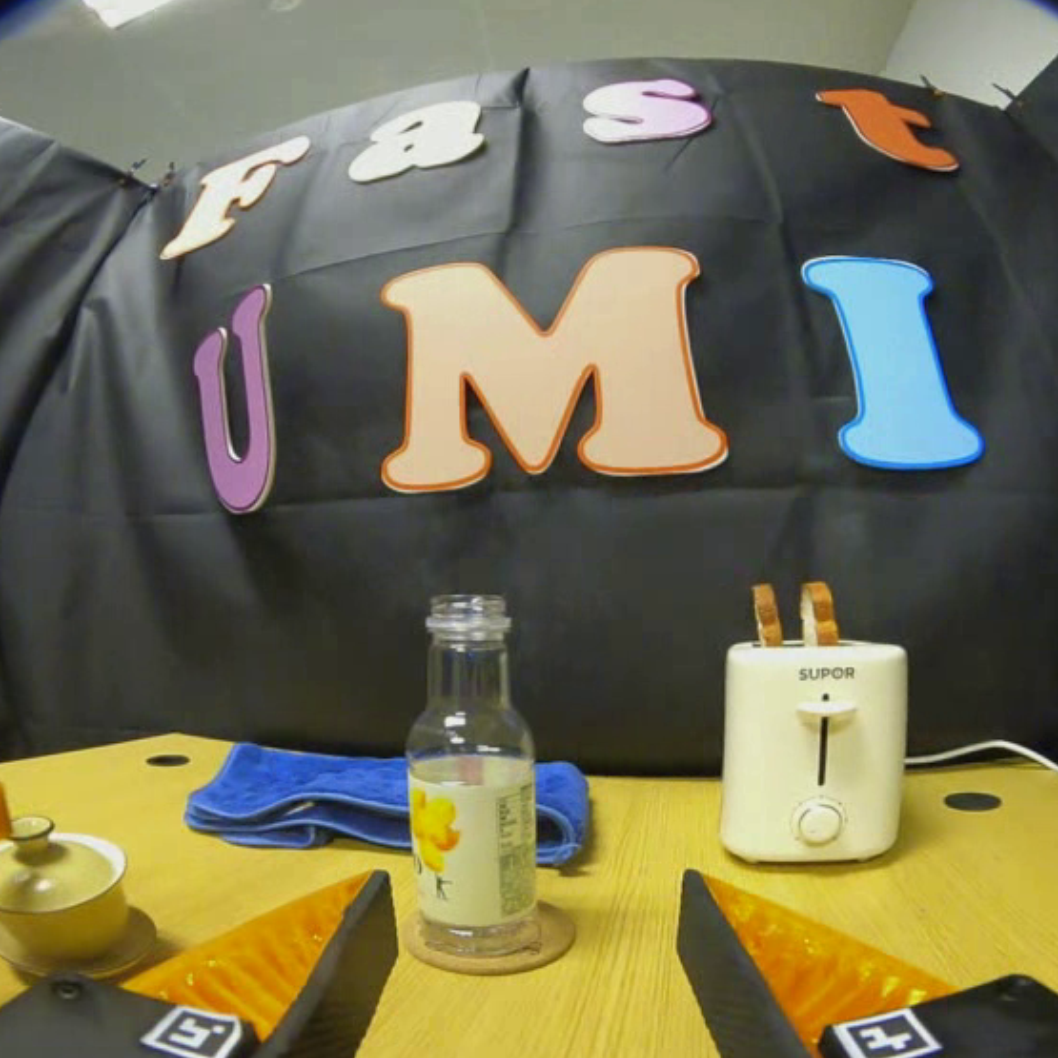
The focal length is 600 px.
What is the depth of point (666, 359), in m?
0.576
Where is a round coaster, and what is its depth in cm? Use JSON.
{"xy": [555, 944], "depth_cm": 27.4}
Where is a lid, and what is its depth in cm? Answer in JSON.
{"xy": [71, 864], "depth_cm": 20.0}
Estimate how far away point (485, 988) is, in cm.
23.7
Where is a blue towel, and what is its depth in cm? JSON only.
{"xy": [284, 797], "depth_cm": 40.0}
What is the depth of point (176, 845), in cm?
37.2
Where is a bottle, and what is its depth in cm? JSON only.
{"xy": [469, 740], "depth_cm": 26.0}
